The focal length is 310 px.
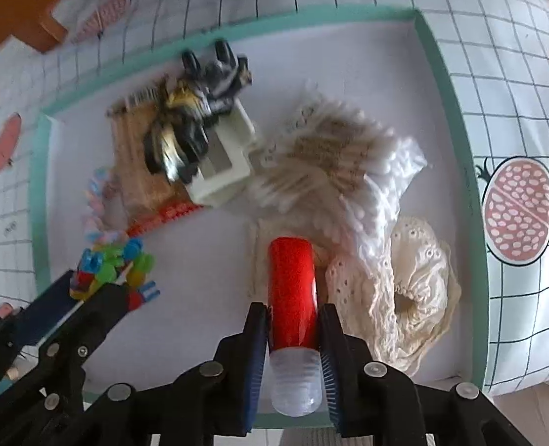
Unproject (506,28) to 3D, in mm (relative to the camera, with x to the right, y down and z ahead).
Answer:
(190, -162, 156)

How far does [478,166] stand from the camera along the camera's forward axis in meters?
0.174

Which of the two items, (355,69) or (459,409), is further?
(355,69)

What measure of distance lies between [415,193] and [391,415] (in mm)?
168

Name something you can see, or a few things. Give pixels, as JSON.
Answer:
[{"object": "clear cap", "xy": [296, 381]}, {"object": "cream lace fabric roll", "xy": [407, 304]}]

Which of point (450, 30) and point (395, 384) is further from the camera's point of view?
point (450, 30)

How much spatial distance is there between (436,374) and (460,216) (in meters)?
0.112

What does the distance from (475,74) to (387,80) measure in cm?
7.2

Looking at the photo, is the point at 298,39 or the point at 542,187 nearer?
the point at 542,187

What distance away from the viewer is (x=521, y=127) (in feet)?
0.524

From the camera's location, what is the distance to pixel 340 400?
0.065 m

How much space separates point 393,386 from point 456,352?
153mm

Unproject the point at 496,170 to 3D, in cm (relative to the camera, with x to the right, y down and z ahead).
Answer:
(15.4, -3.7, 16.9)

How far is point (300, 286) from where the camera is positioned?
0.367 ft

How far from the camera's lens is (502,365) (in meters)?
0.163

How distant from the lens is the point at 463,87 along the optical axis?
17.7cm

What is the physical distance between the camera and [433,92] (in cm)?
18.2

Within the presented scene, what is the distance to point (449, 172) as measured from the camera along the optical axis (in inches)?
7.03
